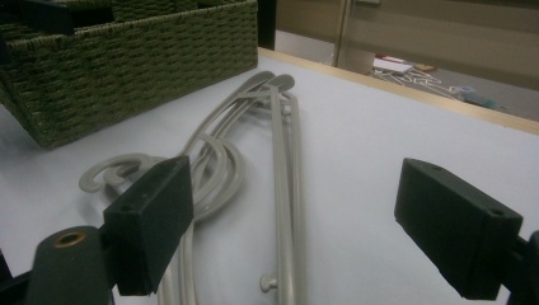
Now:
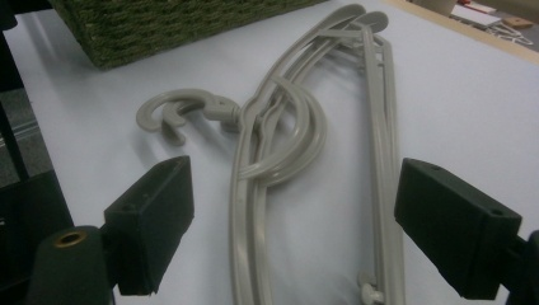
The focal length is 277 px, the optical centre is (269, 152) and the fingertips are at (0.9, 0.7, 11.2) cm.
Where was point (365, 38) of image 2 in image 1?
[272, 95]
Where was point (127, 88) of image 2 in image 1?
[73, 161]
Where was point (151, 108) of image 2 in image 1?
[94, 174]
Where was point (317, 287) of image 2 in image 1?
[244, 298]
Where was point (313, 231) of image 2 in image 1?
[238, 253]
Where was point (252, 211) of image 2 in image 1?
[182, 243]
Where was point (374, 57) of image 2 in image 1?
[281, 109]
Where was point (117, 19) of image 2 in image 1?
[62, 105]
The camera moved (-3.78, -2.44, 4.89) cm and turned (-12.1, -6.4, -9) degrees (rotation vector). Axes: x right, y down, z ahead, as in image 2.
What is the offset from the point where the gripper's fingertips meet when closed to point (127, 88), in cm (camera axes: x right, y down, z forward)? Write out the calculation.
Match in image 1: (73, 161)
Lens distortion: small, but the shift is too small to rely on once the turn is undone
Depth by eye ≈ 28.1 cm
Right of the camera = (x - centre x) × depth / focal length = (127 - 269) × 28.1 / 277 = -14.4 cm
Down from the camera = (y - centre y) × depth / focal length = (88 - 152) × 28.1 / 277 = -6.5 cm
Offset = (right, down, depth) - fingertips = (-14.4, -6.5, 28.1) - (0.9, 0.7, 11.2) = (-15.3, -7.2, 16.9) cm
Would closing now pinch that exact spot? no
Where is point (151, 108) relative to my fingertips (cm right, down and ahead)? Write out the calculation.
Match in image 1: (94, 174)
Lens distortion: small
With the camera's turn undone = (94, 174) rotated by (12.1, 6.4, 9) degrees = (136, 92)
Shift in y = 92 - 108 = -16 px
Pixels from centre = 92 - 152 = -60 px
Depth = (focal length × move down - pixels from centre × move ahead) / shift = (277 × (-2.44) - (-60) × 4.89) / (-16) = (-675.88 - (-293.4)) / (-16) = -382.48 / (-16) = 23.9 cm
Right of the camera = (x - centre x) × depth / focal length = (151 - 269) × 23.9 / 277 = -10.2 cm
Down from the camera = (y - centre y) × depth / focal length = (108 - 152) × 23.9 / 277 = -3.8 cm
Offset = (right, down, depth) - fingertips = (-10.2, -3.8, 23.9) - (0.9, 0.7, 11.2) = (-11.1, -4.5, 12.7) cm
Would closing now pinch that exact spot? no
